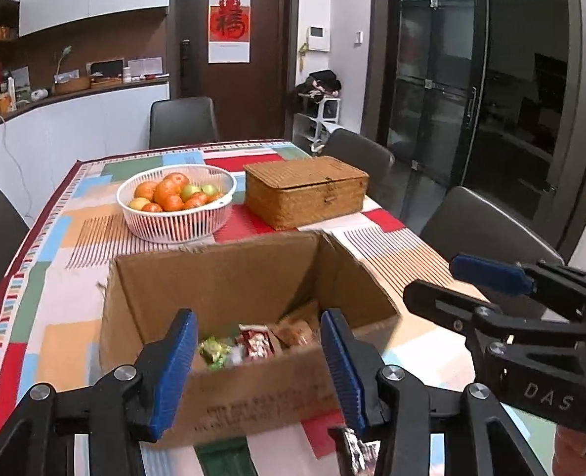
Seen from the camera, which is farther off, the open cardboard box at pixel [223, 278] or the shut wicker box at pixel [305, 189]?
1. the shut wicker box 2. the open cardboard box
1
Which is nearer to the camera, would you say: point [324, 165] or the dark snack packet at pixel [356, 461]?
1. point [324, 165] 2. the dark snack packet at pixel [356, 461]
2
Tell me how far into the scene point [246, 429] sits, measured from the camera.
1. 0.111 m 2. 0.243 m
2
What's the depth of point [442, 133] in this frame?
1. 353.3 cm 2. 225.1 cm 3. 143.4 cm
3
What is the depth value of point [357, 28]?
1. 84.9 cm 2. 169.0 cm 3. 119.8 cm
2
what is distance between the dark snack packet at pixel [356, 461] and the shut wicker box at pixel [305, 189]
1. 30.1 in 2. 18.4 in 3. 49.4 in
2
